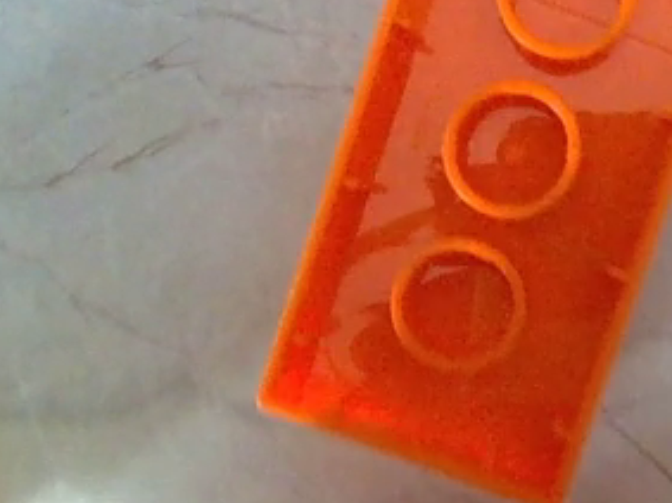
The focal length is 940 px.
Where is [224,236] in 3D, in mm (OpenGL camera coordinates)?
(-12, 2, -108)

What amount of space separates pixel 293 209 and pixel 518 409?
3.4 centimetres

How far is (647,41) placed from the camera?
0.293 feet

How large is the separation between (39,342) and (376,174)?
0.154ft

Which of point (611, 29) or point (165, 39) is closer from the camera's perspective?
point (611, 29)

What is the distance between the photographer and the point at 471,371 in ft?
0.298

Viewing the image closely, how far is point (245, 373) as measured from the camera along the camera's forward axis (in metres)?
0.108

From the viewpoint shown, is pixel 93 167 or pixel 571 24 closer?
pixel 571 24

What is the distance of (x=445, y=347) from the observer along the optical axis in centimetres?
9.2

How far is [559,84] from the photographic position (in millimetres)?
92

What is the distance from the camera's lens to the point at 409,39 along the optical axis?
9.3cm

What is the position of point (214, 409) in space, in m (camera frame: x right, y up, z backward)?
(-0.014, -0.018, -0.109)

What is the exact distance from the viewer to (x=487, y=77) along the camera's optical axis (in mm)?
93

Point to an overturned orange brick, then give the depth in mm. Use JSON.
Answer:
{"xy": [516, 141], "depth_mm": 92}

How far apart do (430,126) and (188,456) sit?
0.048 m

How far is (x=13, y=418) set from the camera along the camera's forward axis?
4.54 inches
